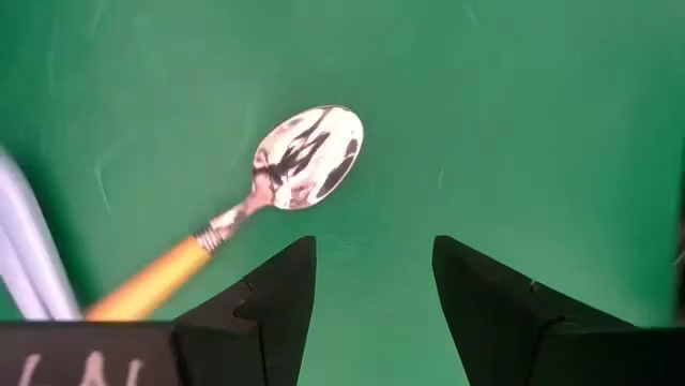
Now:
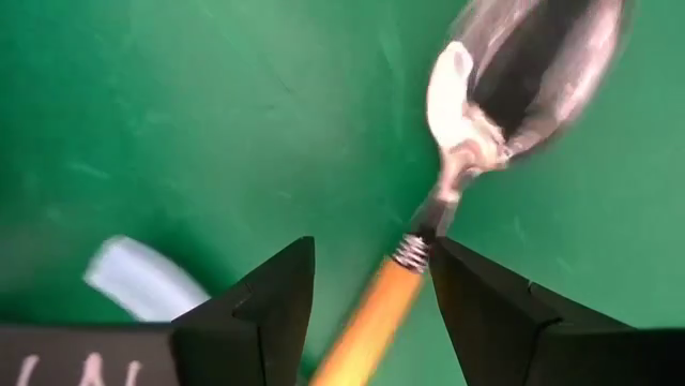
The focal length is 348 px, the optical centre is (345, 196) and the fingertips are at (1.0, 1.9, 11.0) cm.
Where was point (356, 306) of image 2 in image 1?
[152, 261]
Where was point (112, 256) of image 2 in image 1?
out of view
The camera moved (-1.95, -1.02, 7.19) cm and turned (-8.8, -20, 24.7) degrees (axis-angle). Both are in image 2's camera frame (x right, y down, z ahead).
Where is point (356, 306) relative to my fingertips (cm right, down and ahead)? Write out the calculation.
Same point in image 1: (152, 261)
Lens distortion: small
Without the rotation = (152, 261) rotated by (8.8, 20, -24.7) degrees = (317, 245)
Shift in y = 245 - 306 = -61 px
Pixels from centre = 245 - 196 = 49 px
Depth = (focal length · move down - pixels from centre · move ahead) / shift = (348 · (-1.02) - 49 · 7.19) / (-61) = (-354.96 - 352.31) / (-61) = -707.27 / (-61) = 11.6 cm
Right of the camera = (x - centre x) · depth / focal length = (356 - 345) · 11.6 / 348 = 0.4 cm
Down from the camera = (y - centre y) · depth / focal length = (306 - 196) · 11.6 / 348 = 3.7 cm
Offset = (right, down, depth) - fingertips = (0.4, 3.7, 11.6) - (1.0, 1.9, 11.0) = (-0.6, 1.8, 0.6) cm
Is that point where the fingertips would close? no
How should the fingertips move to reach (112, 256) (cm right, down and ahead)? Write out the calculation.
Same point in image 1: out of view, so can't triangulate
Estimated depth ≈ 11.3 cm
Right of the camera = (x - centre x) · depth / focal length = (112 - 345) · 11.3 / 348 = -7.6 cm
Down from the camera = (y - centre y) · depth / focal length = (256 - 196) · 11.3 / 348 = 1.9 cm
Offset = (right, down, depth) - fingertips = (-7.6, 1.9, 11.3) - (1.0, 1.9, 11.0) = (-8.6, 0.0, 0.3) cm
Is that point where the fingertips would close? no
